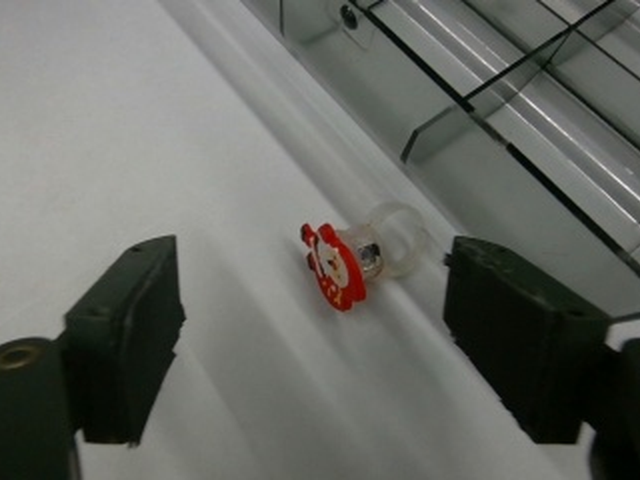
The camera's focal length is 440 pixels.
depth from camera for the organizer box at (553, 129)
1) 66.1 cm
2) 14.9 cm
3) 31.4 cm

2

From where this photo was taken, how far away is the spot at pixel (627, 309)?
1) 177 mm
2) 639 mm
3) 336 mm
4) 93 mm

4

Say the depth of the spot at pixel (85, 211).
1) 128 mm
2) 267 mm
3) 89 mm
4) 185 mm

1

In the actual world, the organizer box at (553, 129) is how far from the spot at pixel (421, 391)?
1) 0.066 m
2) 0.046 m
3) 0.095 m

3

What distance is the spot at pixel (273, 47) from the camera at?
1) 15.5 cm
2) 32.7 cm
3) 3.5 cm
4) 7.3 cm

1

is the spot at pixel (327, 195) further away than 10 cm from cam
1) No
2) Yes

2

